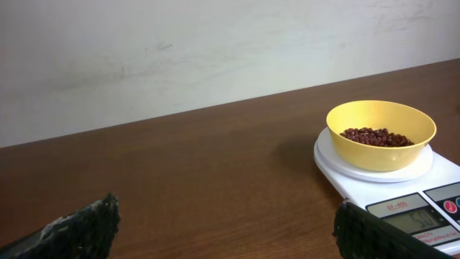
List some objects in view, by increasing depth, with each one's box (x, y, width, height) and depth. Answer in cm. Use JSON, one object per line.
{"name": "white digital kitchen scale", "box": [314, 128, 146, 127], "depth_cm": 26.4}
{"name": "yellow bowl", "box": [326, 101, 110, 70], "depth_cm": 31.9}

